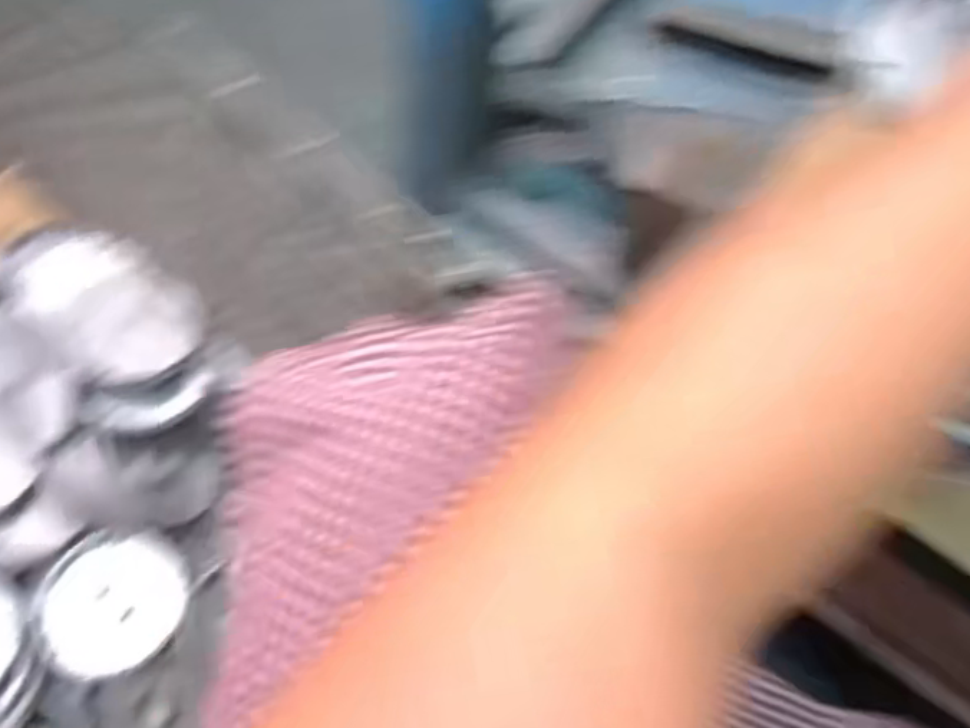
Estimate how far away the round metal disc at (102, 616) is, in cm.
95.9
